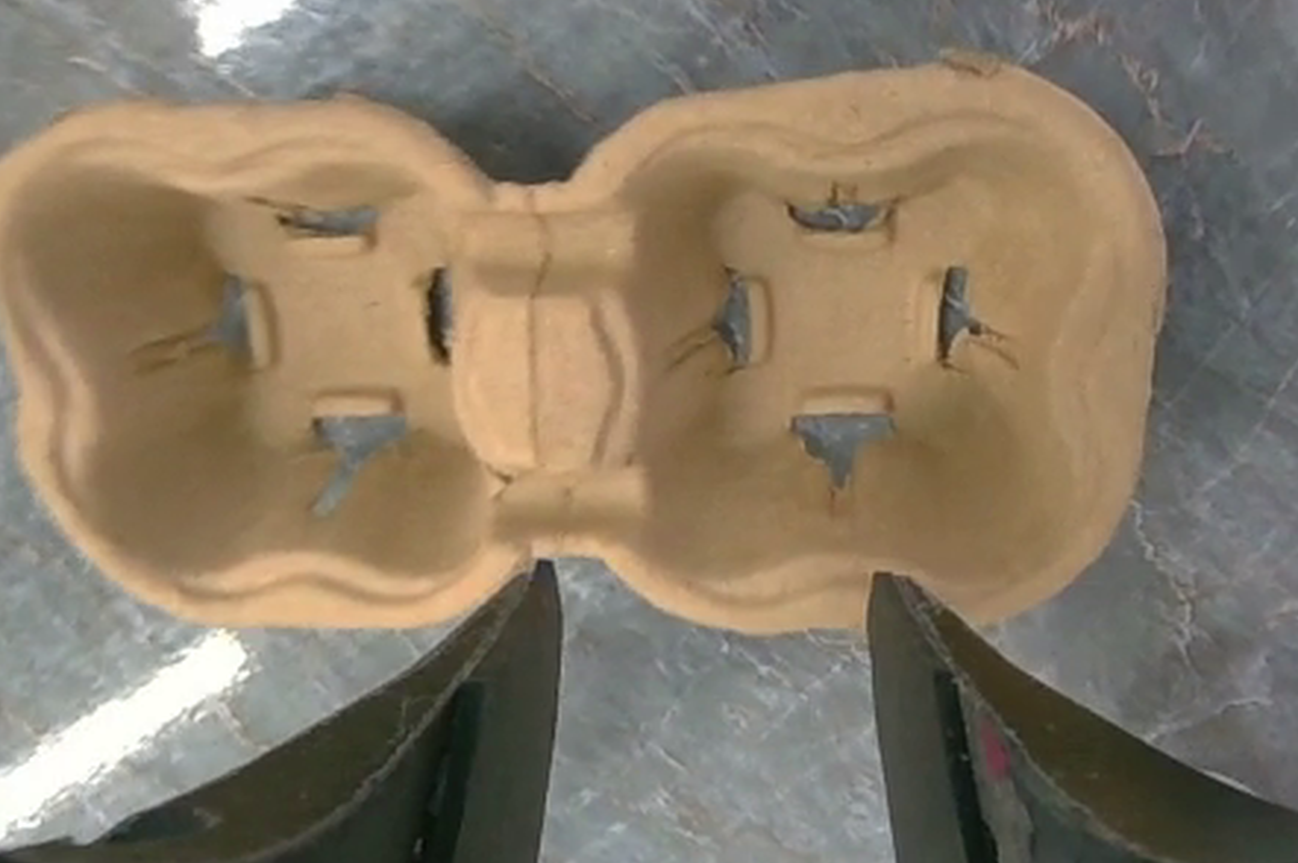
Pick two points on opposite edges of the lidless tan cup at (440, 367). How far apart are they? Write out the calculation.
Real size ~ 20.9 cm
Edge pixels: (20, 388), (1155, 333)
Apparent size = sqrt((1155 - 20)**2 + (388 - 333)**2) = 1136 px
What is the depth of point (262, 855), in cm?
6.4
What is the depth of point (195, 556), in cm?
23.1
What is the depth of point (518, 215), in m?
0.199
